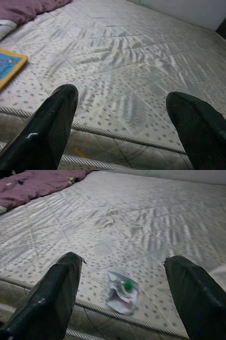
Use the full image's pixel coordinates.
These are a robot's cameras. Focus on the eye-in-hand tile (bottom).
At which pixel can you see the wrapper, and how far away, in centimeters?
(121, 292), 30.2 centimeters

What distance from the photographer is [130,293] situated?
0.996ft

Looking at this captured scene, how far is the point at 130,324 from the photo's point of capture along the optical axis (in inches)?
10.48

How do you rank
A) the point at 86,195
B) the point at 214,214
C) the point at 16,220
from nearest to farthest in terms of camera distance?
the point at 16,220 < the point at 214,214 < the point at 86,195

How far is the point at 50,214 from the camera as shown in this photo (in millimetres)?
591

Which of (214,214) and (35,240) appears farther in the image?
(214,214)

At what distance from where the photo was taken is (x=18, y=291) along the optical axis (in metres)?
0.314

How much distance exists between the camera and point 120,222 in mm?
563

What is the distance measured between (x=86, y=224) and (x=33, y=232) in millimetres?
180

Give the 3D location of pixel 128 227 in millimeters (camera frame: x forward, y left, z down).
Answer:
(536, -58, -97)

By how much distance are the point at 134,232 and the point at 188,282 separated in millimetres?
449

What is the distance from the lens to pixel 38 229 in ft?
1.628

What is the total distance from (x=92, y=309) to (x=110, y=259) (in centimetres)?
14.8

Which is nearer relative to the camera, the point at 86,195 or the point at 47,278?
the point at 47,278

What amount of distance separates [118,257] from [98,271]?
7.6cm

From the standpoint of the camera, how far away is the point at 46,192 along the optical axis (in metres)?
0.775

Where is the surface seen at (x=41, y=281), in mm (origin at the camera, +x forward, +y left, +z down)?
(62, 31, 12)

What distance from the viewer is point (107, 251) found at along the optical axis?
0.418m
